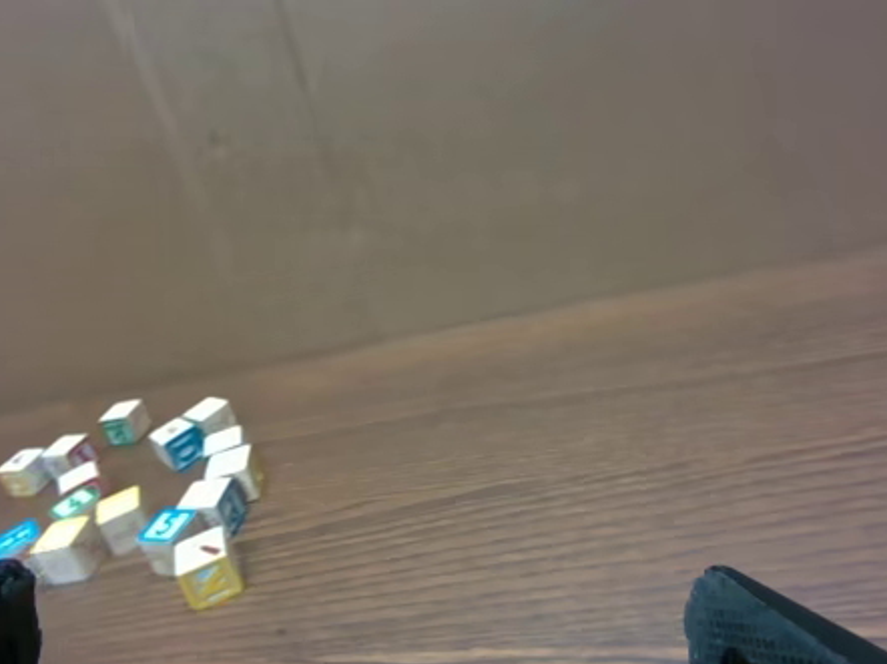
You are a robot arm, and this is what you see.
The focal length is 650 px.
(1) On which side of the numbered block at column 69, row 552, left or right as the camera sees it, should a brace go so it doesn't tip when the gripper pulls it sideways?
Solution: right
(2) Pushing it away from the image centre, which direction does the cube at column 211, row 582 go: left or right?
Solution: left
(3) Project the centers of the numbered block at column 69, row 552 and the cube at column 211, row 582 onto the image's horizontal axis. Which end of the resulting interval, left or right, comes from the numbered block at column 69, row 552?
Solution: left
